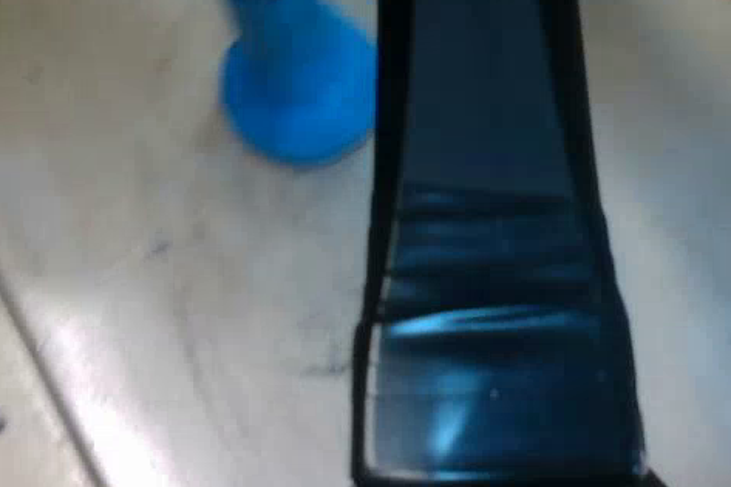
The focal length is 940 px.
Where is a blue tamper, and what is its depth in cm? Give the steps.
Location: (299, 84)
Edges: (234, 43), (365, 37)
Size in pixels = sqrt((365 - 234)^2 + (43 - 37)^2) = 131 px
True size ≈ 3.9 cm
Distance from the camera = focal length * true size / size in pixels = 940 * 3.9 / 131 = 28.0 cm
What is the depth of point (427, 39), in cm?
9.4
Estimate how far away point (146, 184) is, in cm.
30.1
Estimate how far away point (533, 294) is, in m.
0.087
